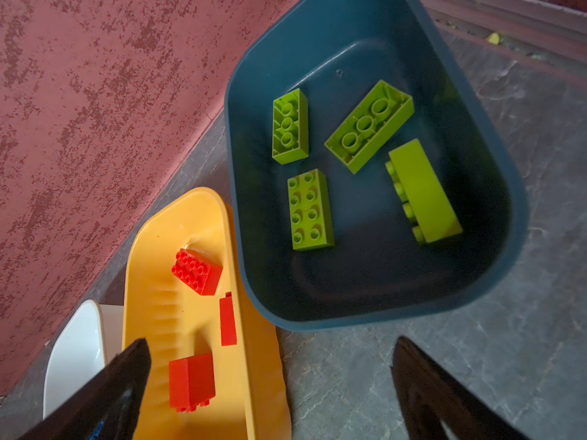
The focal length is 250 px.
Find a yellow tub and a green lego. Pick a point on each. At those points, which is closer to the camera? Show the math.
Yellow tub: at (172, 316), depth ≈ 30.2 cm
Green lego: at (382, 112), depth ≈ 20.1 cm
Depths: 20.1 < 30.2
Answer: green lego
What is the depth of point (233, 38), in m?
0.34
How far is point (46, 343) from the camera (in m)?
0.59
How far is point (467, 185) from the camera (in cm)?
15.6
